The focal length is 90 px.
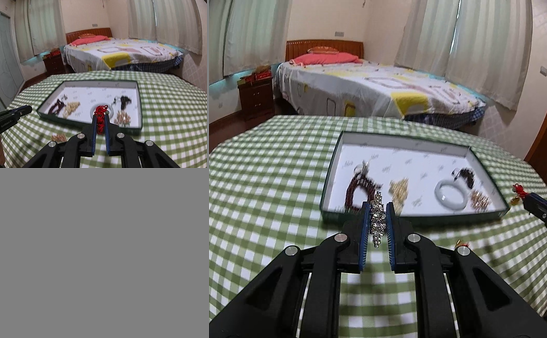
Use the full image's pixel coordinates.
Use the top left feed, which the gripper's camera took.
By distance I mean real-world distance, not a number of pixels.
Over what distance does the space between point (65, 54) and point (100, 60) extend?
1.929m

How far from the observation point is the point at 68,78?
0.514 metres

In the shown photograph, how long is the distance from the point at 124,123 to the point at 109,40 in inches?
81.58

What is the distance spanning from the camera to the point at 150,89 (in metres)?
0.343

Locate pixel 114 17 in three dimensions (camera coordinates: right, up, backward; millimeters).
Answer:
(325, 1987, -2265)

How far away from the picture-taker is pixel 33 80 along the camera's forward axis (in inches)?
79.77

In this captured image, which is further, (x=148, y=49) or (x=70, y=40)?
(x=70, y=40)

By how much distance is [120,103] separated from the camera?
296mm

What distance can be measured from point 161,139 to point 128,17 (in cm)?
251.3

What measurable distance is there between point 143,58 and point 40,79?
2.313 m

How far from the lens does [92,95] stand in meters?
0.351

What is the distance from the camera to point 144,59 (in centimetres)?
73.0

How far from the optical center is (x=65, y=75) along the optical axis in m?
0.645

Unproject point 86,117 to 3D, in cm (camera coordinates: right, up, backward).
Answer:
(-5.0, -9.8, -25.8)

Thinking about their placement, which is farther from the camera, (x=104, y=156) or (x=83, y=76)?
(x=83, y=76)

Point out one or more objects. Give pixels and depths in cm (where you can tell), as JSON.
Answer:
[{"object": "green checked tablecloth", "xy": [171, 112], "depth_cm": 23.0}, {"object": "red cord charm", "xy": [101, 120]}]

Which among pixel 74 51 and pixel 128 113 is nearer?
pixel 128 113

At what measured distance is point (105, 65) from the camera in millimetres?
584
